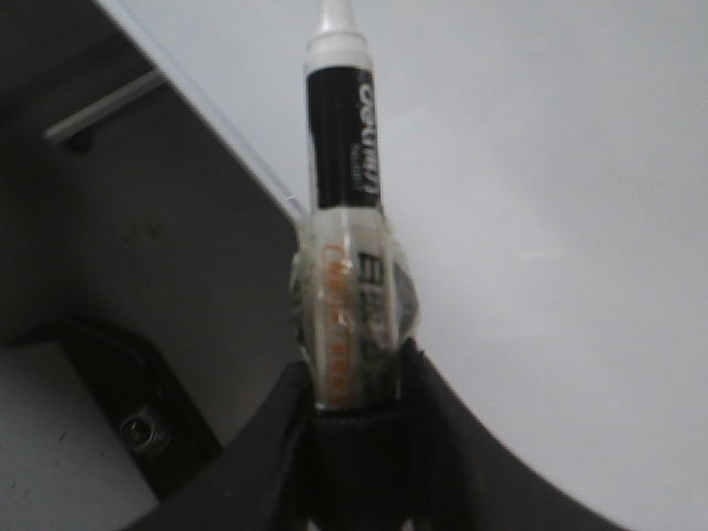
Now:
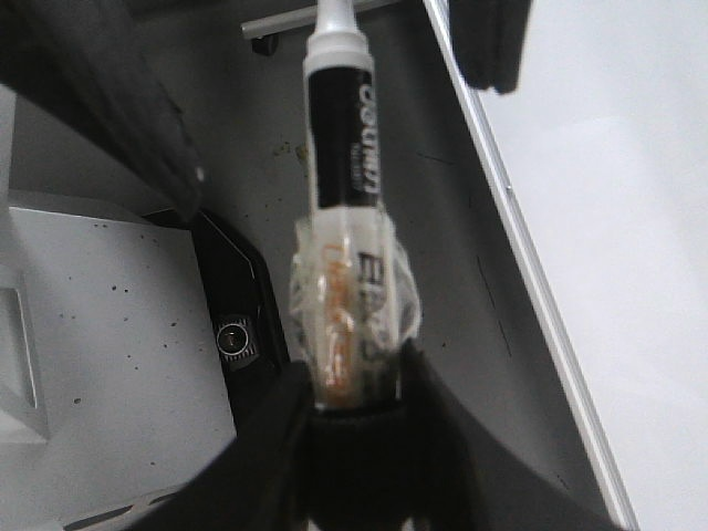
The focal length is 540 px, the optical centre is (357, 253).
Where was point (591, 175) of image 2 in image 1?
hidden
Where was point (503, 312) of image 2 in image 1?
hidden
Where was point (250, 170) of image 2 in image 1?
[108, 262]
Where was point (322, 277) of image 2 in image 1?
moved
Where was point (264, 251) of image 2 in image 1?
[149, 334]
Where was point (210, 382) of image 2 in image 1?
[125, 481]
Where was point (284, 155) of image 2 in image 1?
[137, 235]
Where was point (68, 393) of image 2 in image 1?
out of view
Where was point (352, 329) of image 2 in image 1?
moved
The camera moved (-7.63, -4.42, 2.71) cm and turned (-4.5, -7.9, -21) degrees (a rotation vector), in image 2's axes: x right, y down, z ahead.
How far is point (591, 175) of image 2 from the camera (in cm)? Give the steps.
Match in image 1: hidden, so can't triangulate
Depth by eye ~ 33.1 cm
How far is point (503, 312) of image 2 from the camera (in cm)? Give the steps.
Match in image 1: hidden, so can't triangulate
Depth by eye ~ 94.4 cm
